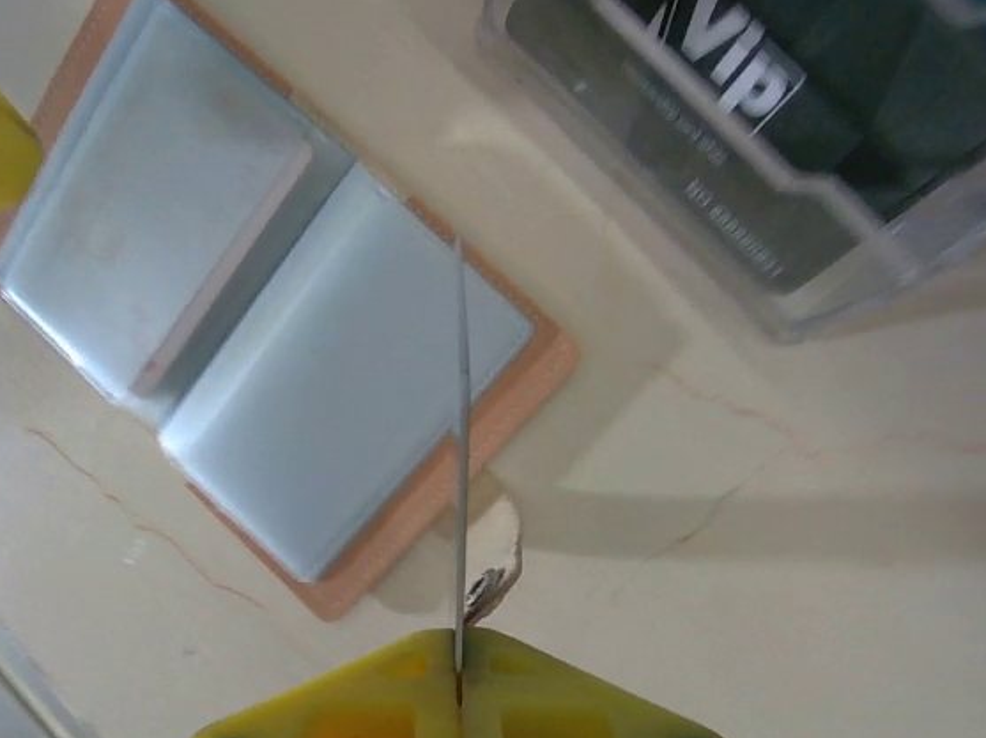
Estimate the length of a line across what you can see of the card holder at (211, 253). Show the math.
Real span ≈ 15.9 cm
Opposite edges: (50, 88), (453, 491)
Span in pixels = √((453 − 50)² + (491 − 88)²) = 570 px
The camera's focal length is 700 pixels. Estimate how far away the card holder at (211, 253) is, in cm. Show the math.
Depth = focal length × real span / span in pixels = 700 × 15.9 / 570 = 19.5 cm
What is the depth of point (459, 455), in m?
0.175
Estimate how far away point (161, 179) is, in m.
0.181
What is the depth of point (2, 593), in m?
0.233
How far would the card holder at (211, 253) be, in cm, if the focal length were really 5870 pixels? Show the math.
Depth = focal length × real span / span in pixels = 5870 × 15.9 / 570 = 163.7 cm
